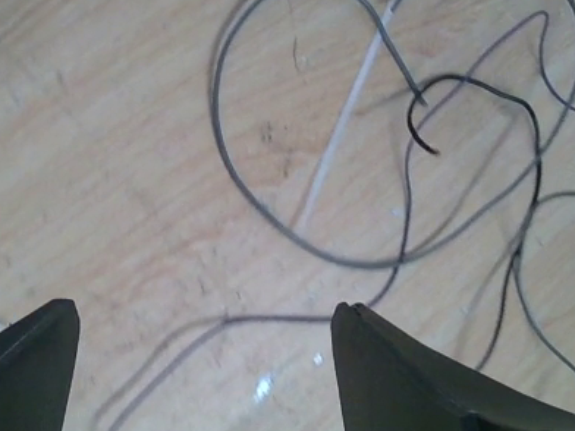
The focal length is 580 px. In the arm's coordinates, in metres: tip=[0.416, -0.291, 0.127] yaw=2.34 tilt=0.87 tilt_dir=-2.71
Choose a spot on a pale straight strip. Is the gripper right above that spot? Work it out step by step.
Pale straight strip: pixel (345, 115)
Going straight down, the gripper lands at: (89, 274)
Gap right in the picture ≈ 0.135 m
Gap up in the picture ≈ 0.079 m
Picture right, in the arm's axes = (cos(yaw), sin(yaw)) = (cos(2.34), sin(2.34)) = (-0.696, 0.718)
Picture up, in the arm's axes = (-sin(yaw), cos(yaw)) = (-0.718, -0.696)
Move = gap right × picture right + gap up × picture up = 0.135 × (-0.696, 0.718) + 0.079 × (-0.718, -0.696) = (-0.151, 0.042) m
Target = tip + move = (0.416, -0.291) + (-0.151, 0.042) = (0.265, -0.249) m
Distance to move = √((-0.151)² + 0.042²) = 0.157 m
Lined up (within 0.02 m)? 0.157 ≥ 0.02, so no
